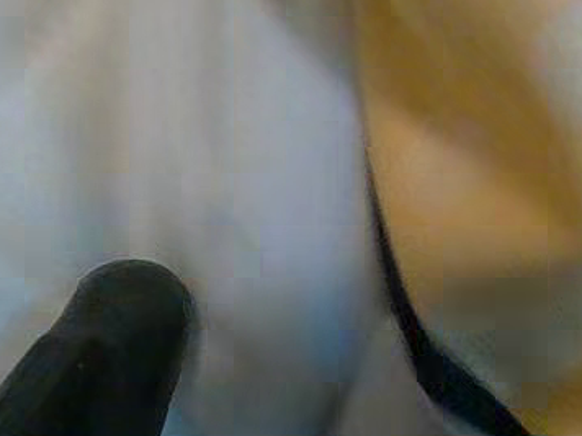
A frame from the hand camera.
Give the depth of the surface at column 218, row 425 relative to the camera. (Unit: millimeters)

About 103 millimeters from the camera.

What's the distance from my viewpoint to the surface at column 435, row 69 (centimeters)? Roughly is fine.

7 centimeters, roughly.

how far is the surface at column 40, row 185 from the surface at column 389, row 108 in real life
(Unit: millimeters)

About 51 millimeters.

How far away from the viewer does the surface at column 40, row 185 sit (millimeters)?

It's roughly 97 millimeters from the lens.

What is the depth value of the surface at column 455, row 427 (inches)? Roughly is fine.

About 3 inches.

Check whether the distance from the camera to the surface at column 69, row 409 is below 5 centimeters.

no

